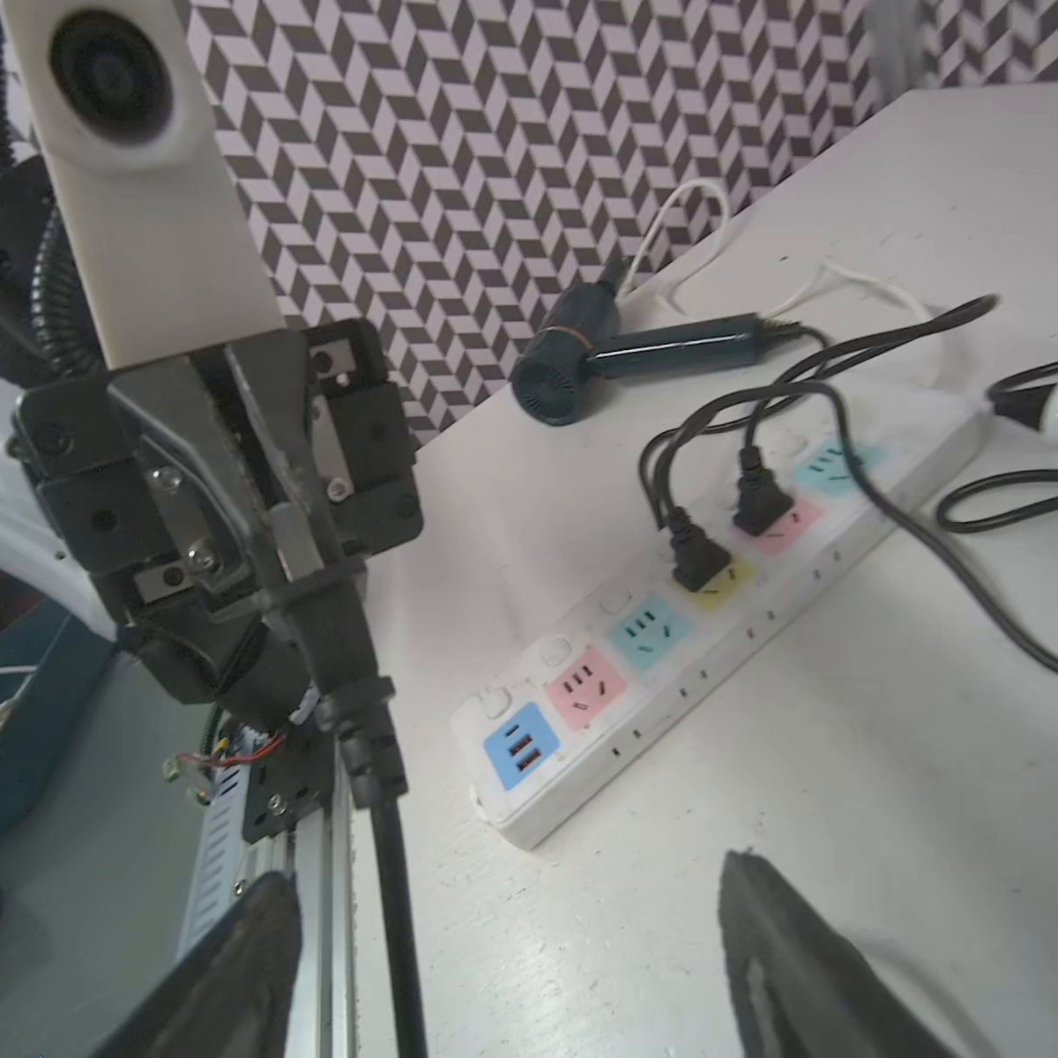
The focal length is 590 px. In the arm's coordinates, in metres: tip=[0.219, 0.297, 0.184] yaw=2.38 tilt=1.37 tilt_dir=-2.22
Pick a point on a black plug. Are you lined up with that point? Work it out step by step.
Black plug: pixel (346, 641)
Where the gripper would land if it went straight down: below the image
Gap right in the image ≈ -0.014 m
Gap up in the image ≈ 0.031 m
Image right, in the arm's axes = (cos(yaw), sin(yaw)) = (cos(2.38), sin(2.38)) = (-0.724, 0.690)
Image up, in the arm's axes = (-sin(yaw), cos(yaw)) = (-0.690, -0.724)
Move = gap right × image right + gap up × image up = -0.014 × (-0.724, 0.690) + 0.031 × (-0.690, -0.724) = (-0.011, -0.032) m
New position = tip + move = (0.219, 0.297) + (-0.011, -0.032) = (0.208, 0.265) m
Distance to move = √((-0.011)² + (-0.032)²) = 0.034 m
Lined up (within 0.02 m)? 0.034 ≥ 0.02, so no
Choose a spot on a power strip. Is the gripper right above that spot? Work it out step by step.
Power strip: pixel (681, 659)
Where the gripper would land if it went straight down: below the image
Gap right in the image ≈ 0.028 m
Gap up in the image ≈ 0.146 m
Image right, in the arm's axes = (cos(yaw), sin(yaw)) = (cos(2.38), sin(2.38)) = (-0.724, 0.690)
Image up, in the arm's axes = (-sin(yaw), cos(yaw)) = (-0.690, -0.724)
Move = gap right × image right + gap up × image up = 0.028 × (-0.724, 0.690) + 0.146 × (-0.690, -0.724) = (-0.121, -0.086) m
New position = tip + move = (0.219, 0.297) + (-0.121, -0.086) = (0.098, 0.211) m
Distance to move = √((-0.121)² + (-0.086)²) = 0.148 m
Lined up (within 0.02 m)? 0.148 ≥ 0.02, so no
